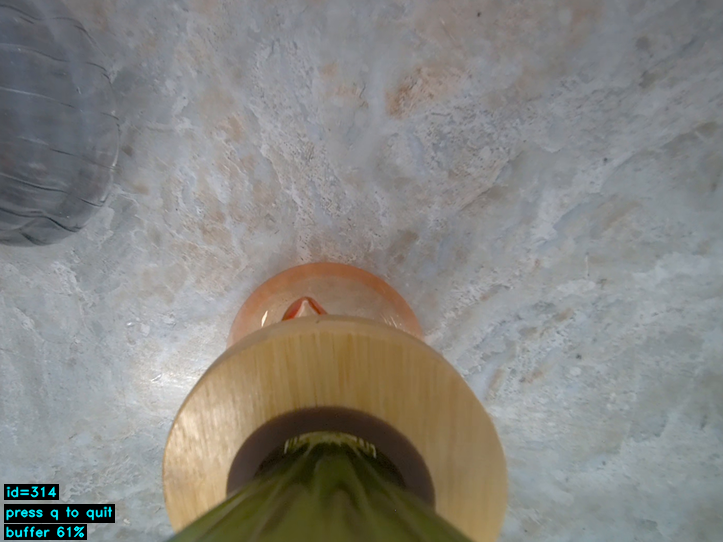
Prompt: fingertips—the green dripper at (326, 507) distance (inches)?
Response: 1.1

